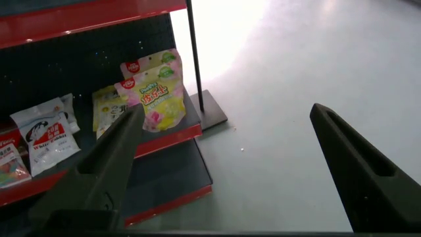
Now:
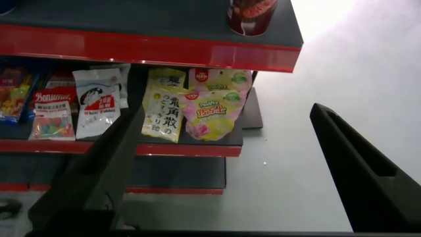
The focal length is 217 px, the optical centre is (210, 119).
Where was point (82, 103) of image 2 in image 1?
[29, 140]
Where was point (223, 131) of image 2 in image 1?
[177, 113]
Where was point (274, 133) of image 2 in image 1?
[240, 121]
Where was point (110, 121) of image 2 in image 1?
[63, 146]
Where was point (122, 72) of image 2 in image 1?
[65, 102]
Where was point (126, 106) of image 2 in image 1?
[78, 129]
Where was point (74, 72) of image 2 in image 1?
[12, 115]
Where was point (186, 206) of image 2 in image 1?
[182, 220]
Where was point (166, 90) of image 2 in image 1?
[112, 102]
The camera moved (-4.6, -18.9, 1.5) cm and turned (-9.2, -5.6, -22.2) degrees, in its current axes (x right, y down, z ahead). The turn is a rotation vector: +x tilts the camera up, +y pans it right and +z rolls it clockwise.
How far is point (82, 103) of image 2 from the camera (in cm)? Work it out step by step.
Same point in image 1: (29, 140)
Lens distortion: small
Without the rotation = (29, 140) rotated by (9.2, 5.6, 22.2) degrees = (70, 43)
Shift in y = 43 - 103 = -60 px
Pixels from centre = 43 - 119 = -76 px
Depth = (focal length * move down - pixels from centre * move ahead) / shift = (217 * (-18.9) - (-76) * 1.5) / (-60) = (-4101.3 - (-114)) / (-60) = -3987.3 / (-60) = 66.5 cm
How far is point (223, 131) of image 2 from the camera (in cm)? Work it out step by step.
Same point in image 1: (177, 113)
Lens distortion: small
Without the rotation = (177, 113) rotated by (9.2, 5.6, 22.2) degrees = (209, 71)
Shift in y = 71 - 131 = -60 px
Pixels from centre = 71 - 119 = -48 px
Depth = (focal length * move down - pixels from centre * move ahead) / shift = (217 * (-18.9) - (-48) * 1.5) / (-60) = (-4101.3 - (-72)) / (-60) = -4029.3 / (-60) = 67.2 cm
